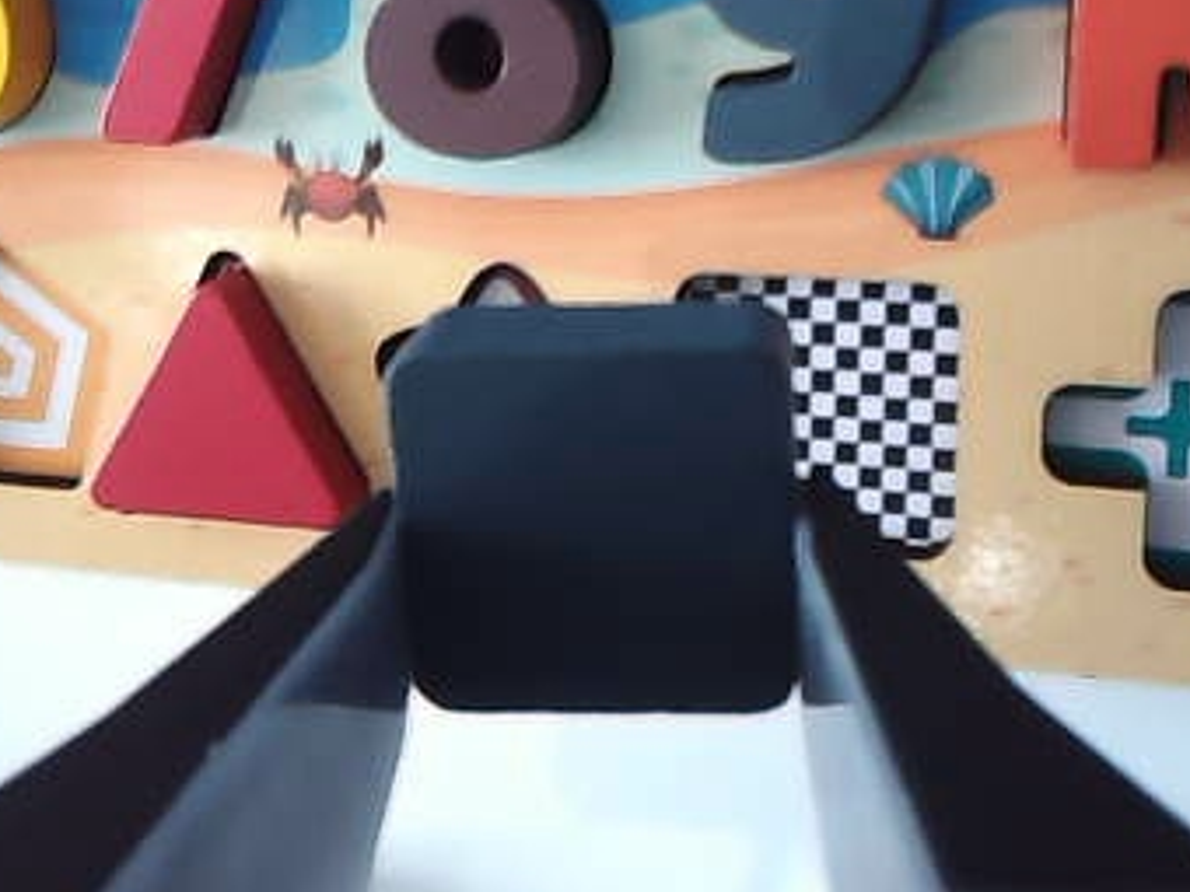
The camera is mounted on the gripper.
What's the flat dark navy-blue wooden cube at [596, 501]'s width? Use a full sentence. The width across the flat dark navy-blue wooden cube at [596, 501] works out to 1.1 inches.
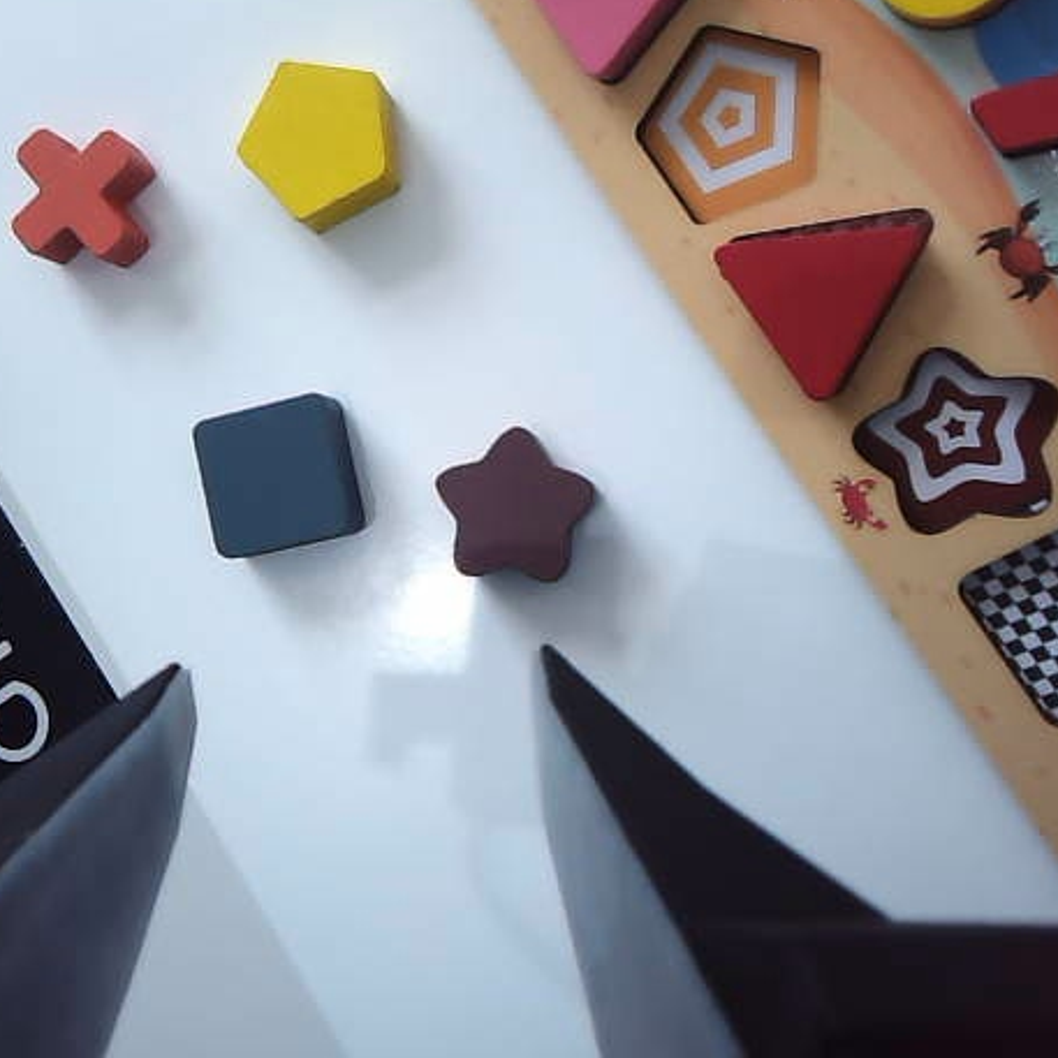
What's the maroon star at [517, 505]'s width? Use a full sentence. The width across the maroon star at [517, 505] works out to 1.3 inches.
